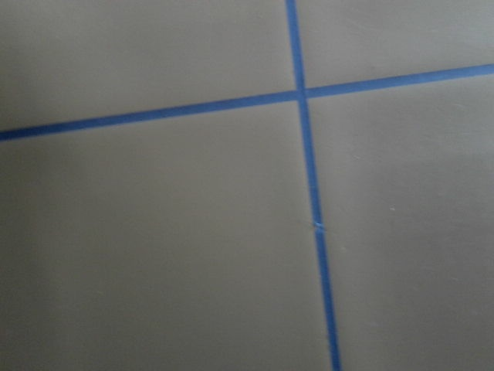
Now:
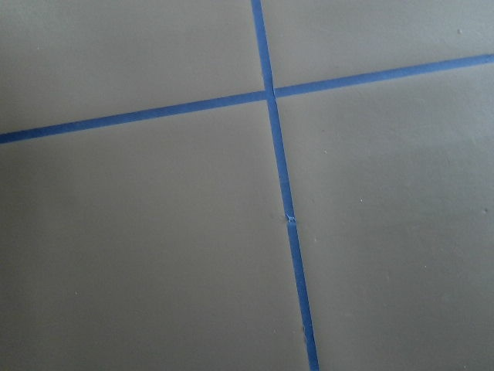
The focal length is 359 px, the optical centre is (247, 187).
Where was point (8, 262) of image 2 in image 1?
[27, 260]
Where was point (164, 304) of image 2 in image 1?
[184, 307]
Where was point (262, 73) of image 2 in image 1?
[294, 72]
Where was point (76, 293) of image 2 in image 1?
[96, 293]
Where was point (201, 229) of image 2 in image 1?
[225, 232]
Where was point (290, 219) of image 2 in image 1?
[318, 225]
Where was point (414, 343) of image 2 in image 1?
[439, 355]
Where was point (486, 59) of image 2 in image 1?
out of view
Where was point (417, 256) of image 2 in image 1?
[447, 267]
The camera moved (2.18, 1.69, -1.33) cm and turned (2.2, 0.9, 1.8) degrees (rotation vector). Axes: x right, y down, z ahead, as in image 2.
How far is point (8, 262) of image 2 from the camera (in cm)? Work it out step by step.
Same point in image 1: (27, 260)
Lens distortion: small
Without the rotation = (27, 260) rotated by (-2.2, -0.9, -1.8) degrees = (20, 282)
Parallax in y = 282 - 262 = 20 px
Pixels from centre = 282 - 187 = 95 px
Depth = (focal length × move down - pixels from centre × move ahead) / parallax = (359 × 1.69 - 95 × (-1.33)) / 20 = (606.71 - (-126.35)) / 20 = 733.06 / 20 = 36.7 cm
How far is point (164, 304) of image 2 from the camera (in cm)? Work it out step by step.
Same point in image 1: (184, 307)
Lens distortion: small
Without the rotation = (184, 307) rotated by (-2.2, -0.9, -1.8) degrees = (181, 325)
Parallax in y = 325 - 304 = 21 px
Pixels from centre = 325 - 187 = 138 px
Depth = (focal length × move down - pixels from centre × move ahead) / parallax = (359 × 1.69 - 138 × (-1.33)) / 21 = (606.71 - (-183.54)) / 21 = 790.25 / 21 = 37.6 cm
